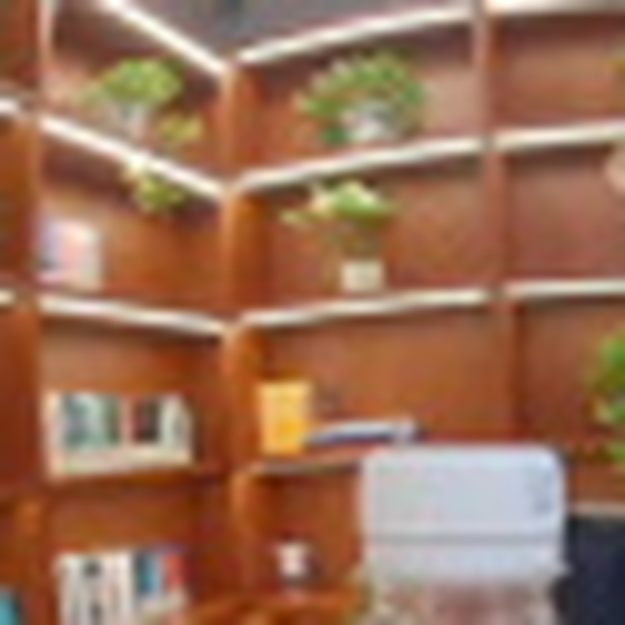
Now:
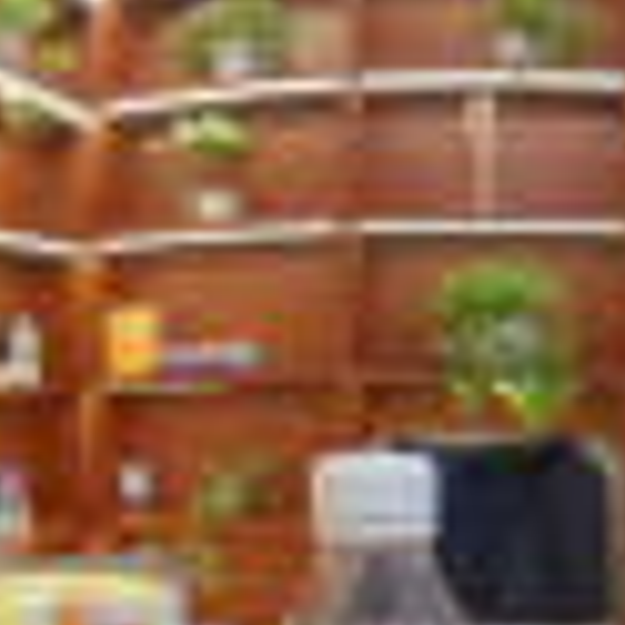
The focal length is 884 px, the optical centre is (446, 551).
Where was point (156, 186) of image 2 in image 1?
[298, 258]
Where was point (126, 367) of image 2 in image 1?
[278, 445]
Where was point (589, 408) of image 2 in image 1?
out of view
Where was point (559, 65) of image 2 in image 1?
out of view
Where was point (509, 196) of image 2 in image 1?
out of view
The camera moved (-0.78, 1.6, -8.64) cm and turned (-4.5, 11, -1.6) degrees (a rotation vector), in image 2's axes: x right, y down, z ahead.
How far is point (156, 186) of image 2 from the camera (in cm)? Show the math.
Same point in image 1: (298, 258)
Lens distortion: too large to triangulate
Depth ≈ 246.8 cm
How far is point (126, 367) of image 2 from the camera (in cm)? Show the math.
Same point in image 1: (278, 445)
Lens distortion: too large to triangulate
Depth ≈ 247.2 cm
